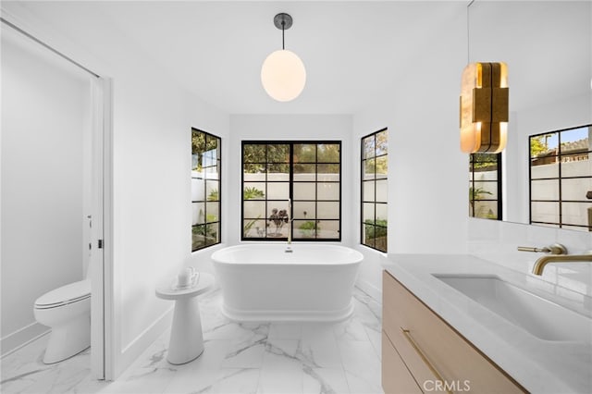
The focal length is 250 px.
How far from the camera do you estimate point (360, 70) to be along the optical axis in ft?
7.89

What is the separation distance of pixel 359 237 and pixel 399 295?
2.29 meters

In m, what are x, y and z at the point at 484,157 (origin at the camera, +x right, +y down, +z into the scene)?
(1.05, -0.22, 1.40)

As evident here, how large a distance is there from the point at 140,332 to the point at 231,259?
1.24 metres

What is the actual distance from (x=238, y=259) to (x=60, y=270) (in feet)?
5.63

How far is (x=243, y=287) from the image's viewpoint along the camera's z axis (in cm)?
248

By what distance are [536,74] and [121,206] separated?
2.55m

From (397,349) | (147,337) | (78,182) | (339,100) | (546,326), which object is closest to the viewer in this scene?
(546,326)

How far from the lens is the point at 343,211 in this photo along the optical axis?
12.1 ft

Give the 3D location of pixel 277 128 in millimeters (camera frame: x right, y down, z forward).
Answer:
(-282, -1025, 3719)

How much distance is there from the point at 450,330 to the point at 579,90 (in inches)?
40.6

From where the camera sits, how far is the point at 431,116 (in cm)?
200

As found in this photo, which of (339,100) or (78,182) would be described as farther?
(339,100)

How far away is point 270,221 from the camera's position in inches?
151

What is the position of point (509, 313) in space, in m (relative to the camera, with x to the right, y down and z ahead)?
(0.89, 0.49, 1.04)

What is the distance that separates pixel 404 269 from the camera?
120cm

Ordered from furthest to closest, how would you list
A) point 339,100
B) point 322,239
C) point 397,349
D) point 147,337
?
1. point 322,239
2. point 339,100
3. point 147,337
4. point 397,349

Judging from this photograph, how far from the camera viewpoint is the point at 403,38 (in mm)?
1910

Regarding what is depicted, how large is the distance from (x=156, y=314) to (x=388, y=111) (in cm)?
311

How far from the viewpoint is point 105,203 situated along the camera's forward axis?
1748 millimetres

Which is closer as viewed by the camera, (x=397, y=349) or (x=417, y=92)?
(x=397, y=349)

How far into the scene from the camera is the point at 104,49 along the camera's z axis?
171 cm

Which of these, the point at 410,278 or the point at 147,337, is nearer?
the point at 410,278
